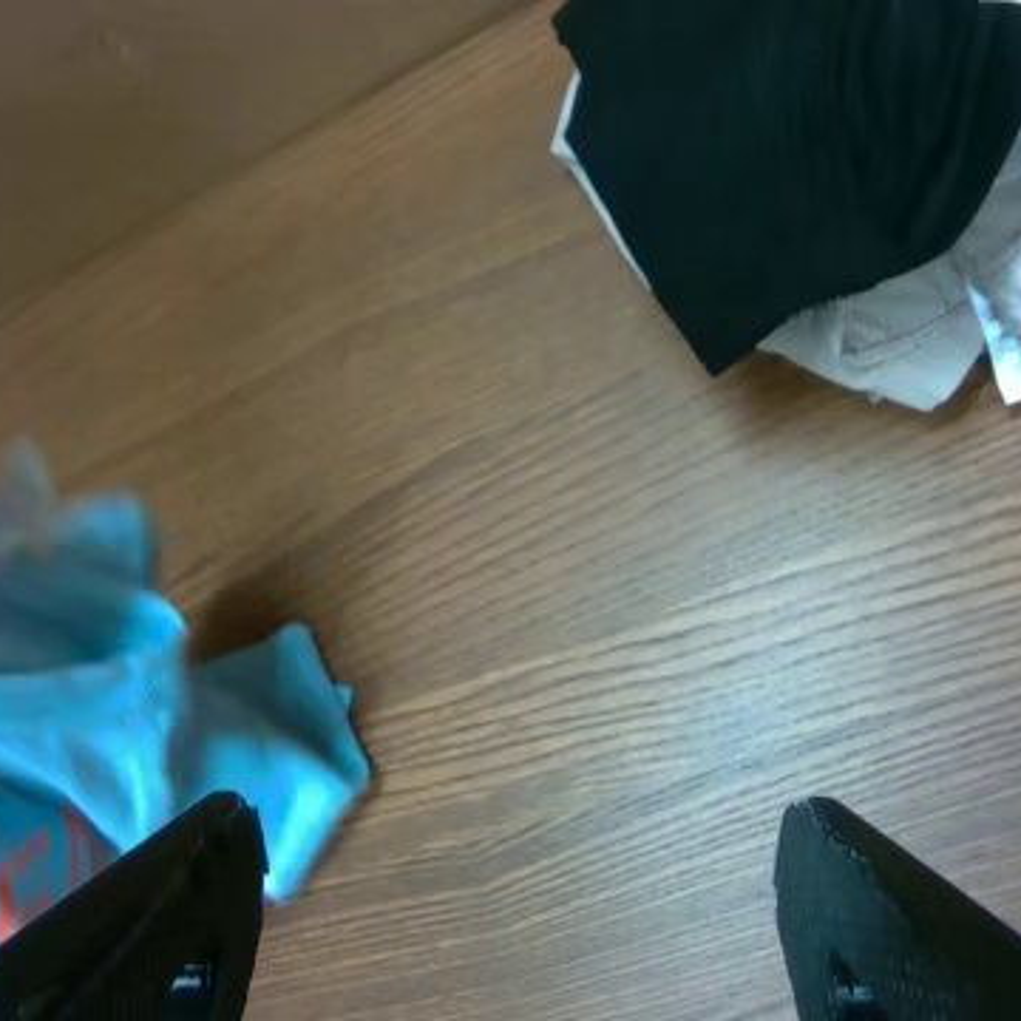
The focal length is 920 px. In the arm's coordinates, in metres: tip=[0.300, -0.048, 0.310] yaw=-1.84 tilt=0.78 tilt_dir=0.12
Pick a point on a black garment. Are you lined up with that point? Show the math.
Black garment: pixel (792, 126)
Where the gripper would land if lowered vertically: (784, 789)
Gap right in the image ≈ 0.029 m
Gap up in the image ≈ 0.221 m
Image right, in the arm's axes = (cos(yaw), sin(yaw)) = (cos(-1.84), sin(-1.84)) = (-0.266, -0.964)
Image up, in the arm's axes = (-sin(yaw), cos(yaw)) = (0.964, -0.266)
Move = gap right · image right + gap up · image up = 0.029 · (-0.266, -0.964) + 0.221 · (0.964, -0.266) = (0.205, -0.087) m
Goal = tip + move = (0.300, -0.048) + (0.205, -0.087) = (0.505, -0.135) m
Length of the move = √(0.205² + (-0.087)²) = 0.223 m
Lined up (within 0.02 m)? 0.223 ≥ 0.02, so no
